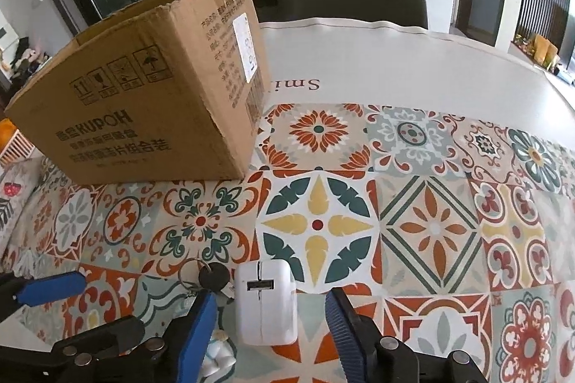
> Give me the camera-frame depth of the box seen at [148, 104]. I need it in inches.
approx. 5.3 in
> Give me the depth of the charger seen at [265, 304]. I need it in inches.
approx. 4.7 in
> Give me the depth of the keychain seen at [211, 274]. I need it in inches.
approx. 6.9 in
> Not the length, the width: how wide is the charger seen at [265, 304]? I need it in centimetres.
approx. 3.1 cm
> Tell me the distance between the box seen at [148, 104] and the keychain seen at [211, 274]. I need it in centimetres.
approx. 12.2 cm
